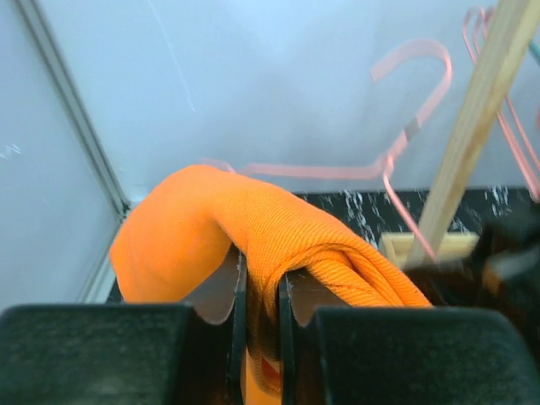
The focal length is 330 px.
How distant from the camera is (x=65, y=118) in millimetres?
645

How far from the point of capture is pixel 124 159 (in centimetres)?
76.2

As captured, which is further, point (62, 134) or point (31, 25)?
point (62, 134)

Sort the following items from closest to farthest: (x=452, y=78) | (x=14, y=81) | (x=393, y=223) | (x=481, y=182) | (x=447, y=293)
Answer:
(x=447, y=293) → (x=14, y=81) → (x=452, y=78) → (x=393, y=223) → (x=481, y=182)

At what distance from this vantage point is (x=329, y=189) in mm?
820

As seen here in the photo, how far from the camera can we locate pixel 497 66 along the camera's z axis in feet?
0.982

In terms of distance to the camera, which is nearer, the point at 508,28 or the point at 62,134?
the point at 508,28

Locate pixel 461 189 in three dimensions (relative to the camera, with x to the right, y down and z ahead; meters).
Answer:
(0.227, -0.015, 0.390)

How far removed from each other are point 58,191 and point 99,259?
184 millimetres

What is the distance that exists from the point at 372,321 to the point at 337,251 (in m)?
0.068

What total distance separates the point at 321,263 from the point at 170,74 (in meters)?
0.621

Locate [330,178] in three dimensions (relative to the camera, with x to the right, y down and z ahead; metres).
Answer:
(0.145, -0.057, 0.797)

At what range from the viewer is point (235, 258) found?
11.4cm

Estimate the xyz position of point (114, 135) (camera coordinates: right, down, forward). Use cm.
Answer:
(-33.6, -14.4, 71.9)

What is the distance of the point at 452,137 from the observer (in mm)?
382

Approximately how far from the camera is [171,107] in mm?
674

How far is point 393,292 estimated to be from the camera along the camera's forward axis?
0.110 m

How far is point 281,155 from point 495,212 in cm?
50.1

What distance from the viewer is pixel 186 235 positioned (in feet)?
0.533

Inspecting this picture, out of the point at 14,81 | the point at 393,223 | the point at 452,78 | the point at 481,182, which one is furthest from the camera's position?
the point at 481,182

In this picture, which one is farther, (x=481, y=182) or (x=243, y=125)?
(x=481, y=182)

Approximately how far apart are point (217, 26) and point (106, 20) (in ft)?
0.624

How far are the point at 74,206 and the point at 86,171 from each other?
8.5 centimetres
